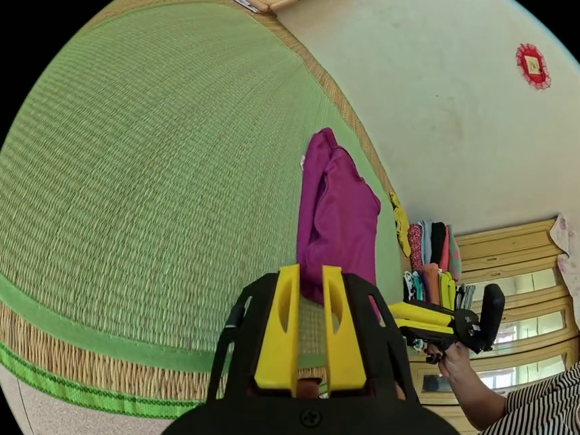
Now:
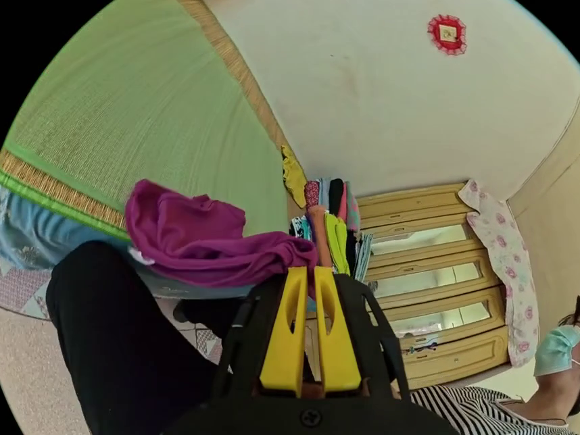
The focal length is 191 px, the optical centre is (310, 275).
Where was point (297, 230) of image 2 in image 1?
[410, 289]
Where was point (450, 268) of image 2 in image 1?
[538, 318]
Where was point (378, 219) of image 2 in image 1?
[475, 262]
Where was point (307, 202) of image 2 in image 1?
[411, 249]
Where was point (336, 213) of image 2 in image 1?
[439, 261]
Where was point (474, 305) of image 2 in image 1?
[553, 359]
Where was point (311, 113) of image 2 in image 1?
[418, 156]
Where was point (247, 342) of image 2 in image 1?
on the gripper
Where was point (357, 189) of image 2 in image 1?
[454, 228]
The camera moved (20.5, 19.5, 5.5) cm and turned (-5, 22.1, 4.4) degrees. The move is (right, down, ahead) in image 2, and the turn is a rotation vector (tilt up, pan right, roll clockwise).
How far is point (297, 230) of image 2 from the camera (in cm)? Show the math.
Same point in image 1: (410, 289)
Lens distortion: too large to triangulate
Depth by eye ≈ 99.0 cm
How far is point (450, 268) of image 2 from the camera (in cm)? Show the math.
Same point in image 1: (538, 318)
Lens distortion: too large to triangulate
Depth by eye ≈ 154.7 cm
